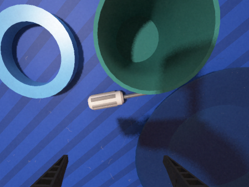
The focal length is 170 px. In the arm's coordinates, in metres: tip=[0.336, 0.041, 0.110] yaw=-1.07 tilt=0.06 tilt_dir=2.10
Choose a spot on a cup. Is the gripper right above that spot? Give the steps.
Cup: at (156, 24)
Going straight down, the gripper lands at: (116, 105)
Error right in the image ~ 0.045 m
Error up in the image ~ 0.107 m
Image right, in the arm's axes = (cos(yaw), sin(yaw)) = (cos(-1.07), sin(-1.07)) = (0.480, -0.877)
Image up, in the arm's axes = (-sin(yaw), cos(yaw)) = (0.877, 0.480)
Move = error right * image right + error up * image up = 0.045 * (0.480, -0.877) + 0.107 * (0.877, 0.480) = (0.115, 0.012) m
Goal = tip + move = (0.336, 0.041) + (0.115, 0.012) = (0.451, 0.053) m
Distance to move = sqrt(0.115**2 + 0.012**2) = 0.116 m
Lined up (within 0.02 m)? 0.116 >= 0.02, so no
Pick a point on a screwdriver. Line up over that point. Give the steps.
Screwdriver: at (109, 100)
Going straight down, the gripper lands at: (116, 105)
Error right in the image ~ -0.011 m
Error up in the image ~ 0.014 m
Image right, in the arm's axes = (cos(yaw), sin(yaw)) = (cos(-1.07), sin(-1.07)) = (0.480, -0.877)
Image up, in the arm's axes = (-sin(yaw), cos(yaw)) = (0.877, 0.480)
Move = error right * image right + error up * image up = -0.011 * (0.480, -0.877) + 0.014 * (0.877, 0.480) = (0.007, 0.016) m
Goal = tip + move = (0.336, 0.041) + (0.007, 0.016) = (0.343, 0.057) m
Distance to move = sqrt(0.007**2 + 0.016**2) = 0.017 m
Already lined up (within 0.02 m)? 0.017 < 0.02, so yes
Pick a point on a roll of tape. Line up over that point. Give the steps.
Roll of tape: at (4, 57)
Going straight down, the gripper lands at: (116, 105)
Error right in the image ~ -0.147 m
Error up in the image ~ 0.065 m
Image right, in the arm's axes = (cos(yaw), sin(yaw)) = (cos(-1.07), sin(-1.07)) = (0.480, -0.877)
Image up, in the arm's axes = (-sin(yaw), cos(yaw)) = (0.877, 0.480)
Move = error right * image right + error up * image up = -0.147 * (0.480, -0.877) + 0.065 * (0.877, 0.480) = (-0.014, 0.160) m
Goal = tip + move = (0.336, 0.041) + (-0.014, 0.160) = (0.322, 0.201) m
Distance to move = sqrt((-0.014)**2 + 0.160**2) = 0.161 m
Already lined up (within 0.02 m)? 0.161 >= 0.02, so no
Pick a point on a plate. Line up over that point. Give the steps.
Plate: at (208, 138)
Going straight down, the gripper lands at: (116, 105)
Error right in the image ~ 0.145 m
Error up in the image ~ -0.048 m
Image right, in the arm's axes = (cos(yaw), sin(yaw)) = (cos(-1.07), sin(-1.07)) = (0.480, -0.877)
Image up, in the arm's axes = (-sin(yaw), cos(yaw)) = (0.877, 0.480)
Move = error right * image right + error up * image up = 0.145 * (0.480, -0.877) + (-0.048) * (0.877, 0.480) = (0.028, -0.150) m
Goal = tip + move = (0.336, 0.041) + (0.028, -0.150) = (0.364, -0.109) m
Distance to move = sqrt(0.028**2 + (-0.150)**2) = 0.153 m
Already lined up (within 0.02 m)? 0.153 >= 0.02, so no
